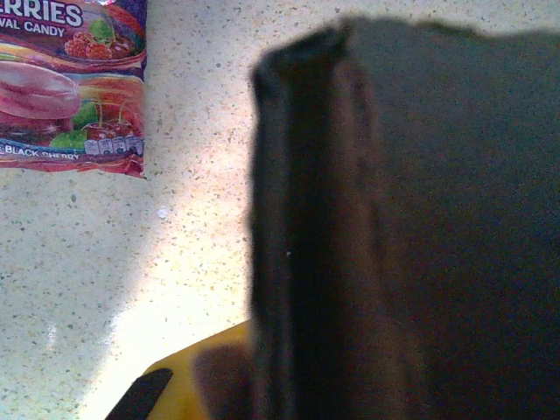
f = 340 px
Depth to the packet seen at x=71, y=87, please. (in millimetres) 209 mm
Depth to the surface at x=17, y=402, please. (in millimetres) 272 mm
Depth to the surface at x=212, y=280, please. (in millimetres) 299 mm
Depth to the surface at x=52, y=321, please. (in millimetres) 266 mm
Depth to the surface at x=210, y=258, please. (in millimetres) 294 mm
